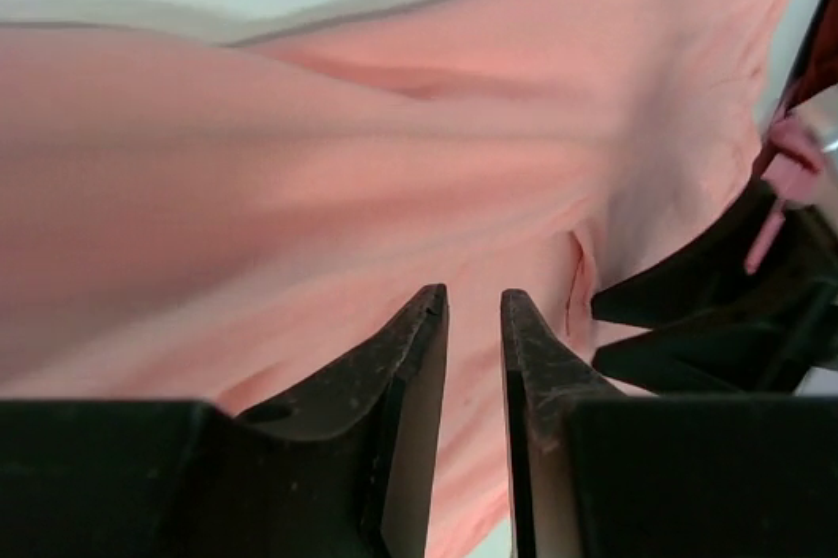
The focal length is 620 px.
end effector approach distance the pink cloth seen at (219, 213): 2.1 centimetres.
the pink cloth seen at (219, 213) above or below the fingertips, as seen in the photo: Above.
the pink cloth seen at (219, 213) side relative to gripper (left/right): Left.
